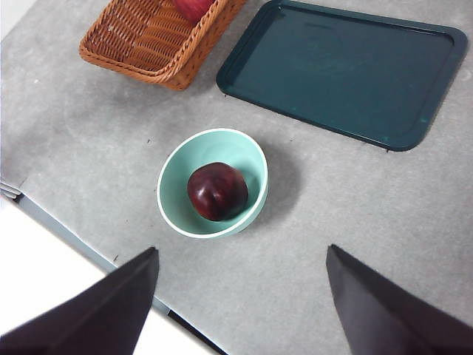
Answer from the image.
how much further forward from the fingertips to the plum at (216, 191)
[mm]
196 mm
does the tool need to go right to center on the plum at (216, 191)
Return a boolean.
false
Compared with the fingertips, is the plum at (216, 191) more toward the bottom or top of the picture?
top
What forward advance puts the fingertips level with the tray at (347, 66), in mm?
315 mm
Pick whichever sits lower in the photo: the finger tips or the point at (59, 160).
the finger tips
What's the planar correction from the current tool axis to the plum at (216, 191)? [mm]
26 mm left, 60 mm down
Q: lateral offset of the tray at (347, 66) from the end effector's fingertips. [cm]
12.6 cm right
